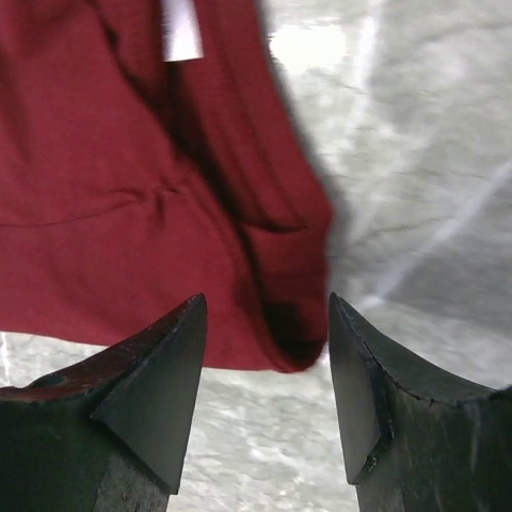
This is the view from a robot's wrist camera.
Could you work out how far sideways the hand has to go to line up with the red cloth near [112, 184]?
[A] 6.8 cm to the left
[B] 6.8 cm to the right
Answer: A
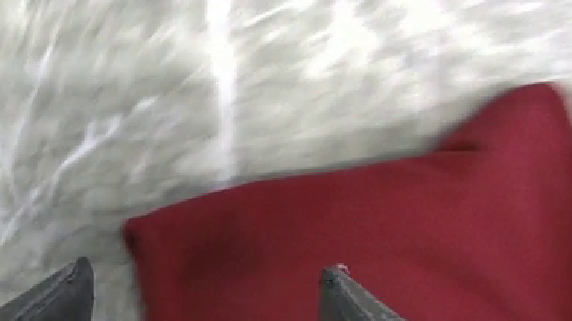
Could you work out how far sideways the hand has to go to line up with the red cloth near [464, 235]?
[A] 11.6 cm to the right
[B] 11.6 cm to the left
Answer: A
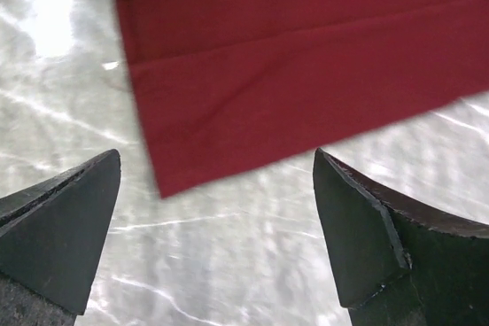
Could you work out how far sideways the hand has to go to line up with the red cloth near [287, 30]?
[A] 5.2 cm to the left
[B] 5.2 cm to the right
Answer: B
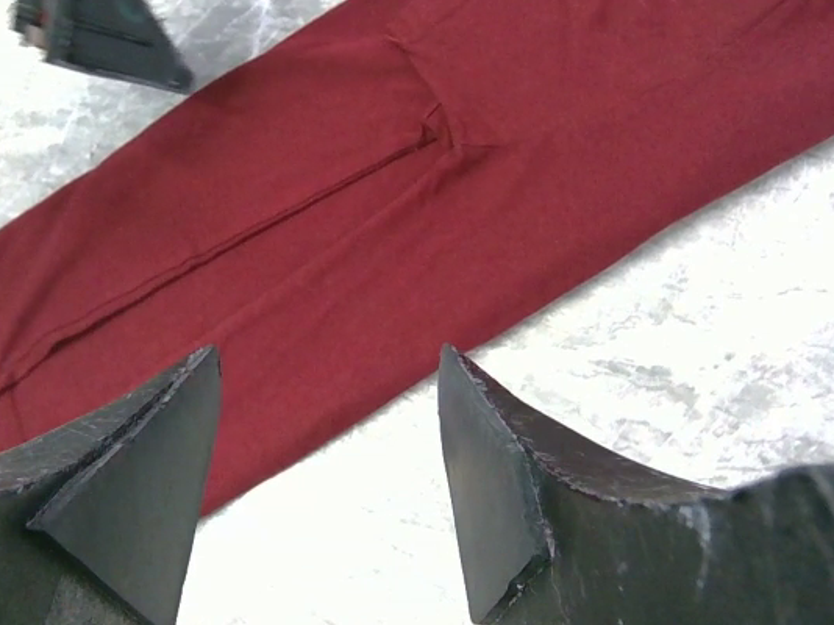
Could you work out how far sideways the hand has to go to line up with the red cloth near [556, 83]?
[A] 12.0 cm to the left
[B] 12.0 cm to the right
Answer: B
